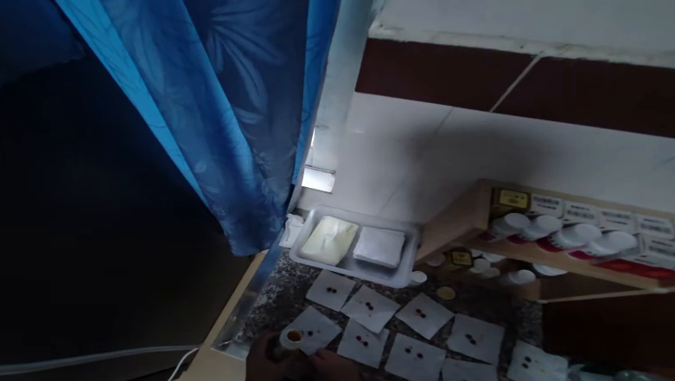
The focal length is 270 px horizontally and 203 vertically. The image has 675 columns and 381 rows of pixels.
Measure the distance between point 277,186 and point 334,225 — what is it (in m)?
0.215

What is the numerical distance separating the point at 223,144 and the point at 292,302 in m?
0.460

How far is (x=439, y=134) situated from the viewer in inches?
17.12

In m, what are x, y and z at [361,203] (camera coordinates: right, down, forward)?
(0.049, 0.047, 0.665)

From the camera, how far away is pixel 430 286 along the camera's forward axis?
2.096 feet

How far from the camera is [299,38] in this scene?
0.906 feet

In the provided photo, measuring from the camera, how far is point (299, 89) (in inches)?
13.02

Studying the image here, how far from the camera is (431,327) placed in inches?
22.26

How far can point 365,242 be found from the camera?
65.2 cm

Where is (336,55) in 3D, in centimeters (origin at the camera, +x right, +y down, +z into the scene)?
(-0.9, -24.1, 43.3)

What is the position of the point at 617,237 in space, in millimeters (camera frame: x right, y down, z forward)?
(367, 92, 431)

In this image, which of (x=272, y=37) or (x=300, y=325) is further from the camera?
(x=300, y=325)

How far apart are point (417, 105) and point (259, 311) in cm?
58.0

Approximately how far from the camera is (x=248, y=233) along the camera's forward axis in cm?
75.2

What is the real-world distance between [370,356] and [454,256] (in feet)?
1.072

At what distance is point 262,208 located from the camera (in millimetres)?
694

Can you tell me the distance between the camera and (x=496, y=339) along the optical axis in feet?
1.880

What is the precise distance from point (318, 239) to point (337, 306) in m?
0.204

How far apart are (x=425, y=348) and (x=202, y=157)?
650mm
